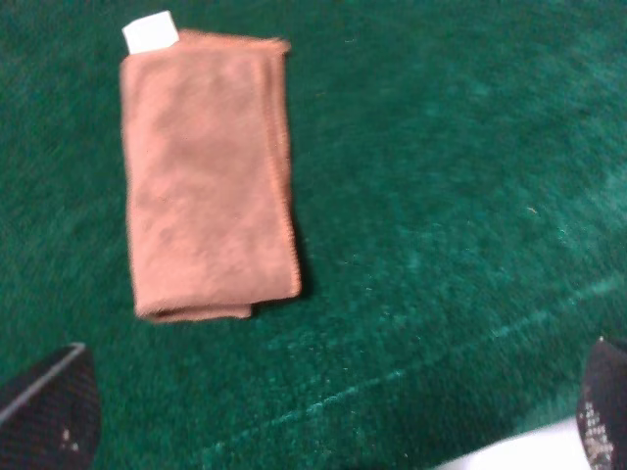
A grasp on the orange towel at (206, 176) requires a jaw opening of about 10.0 cm.
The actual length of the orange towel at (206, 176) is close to 17.6 cm.
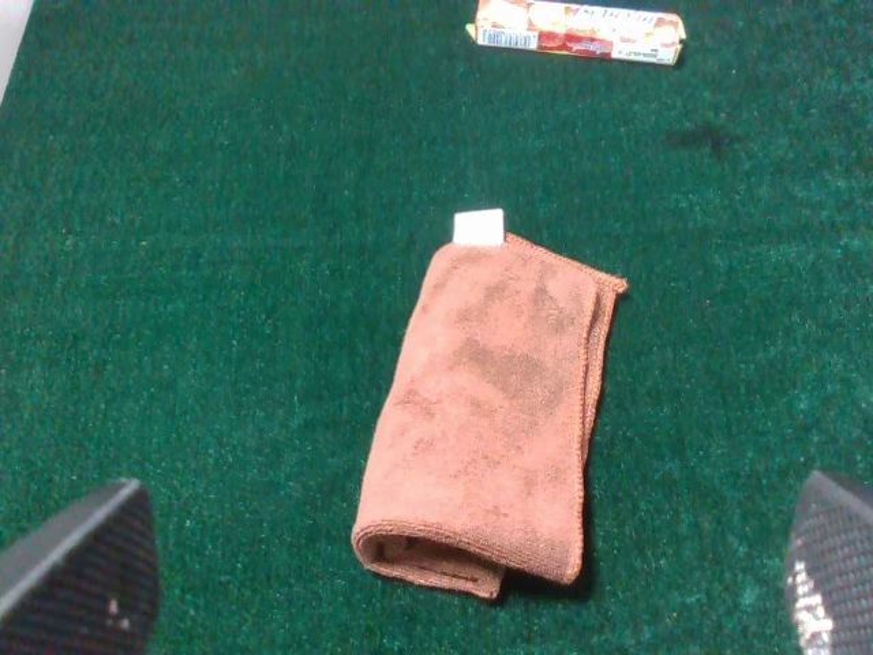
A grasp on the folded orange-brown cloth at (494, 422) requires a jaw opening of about 9.7 cm.
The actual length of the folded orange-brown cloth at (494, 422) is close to 17.5 cm.
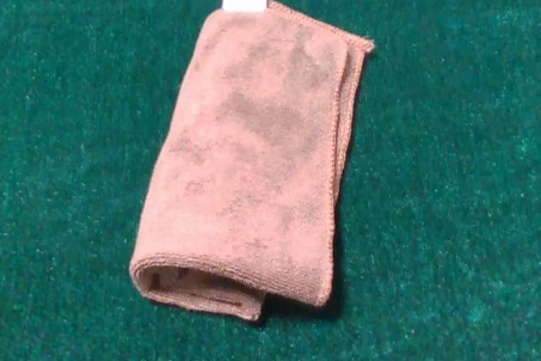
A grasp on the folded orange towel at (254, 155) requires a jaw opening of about 9.6 cm.
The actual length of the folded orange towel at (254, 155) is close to 17.5 cm.
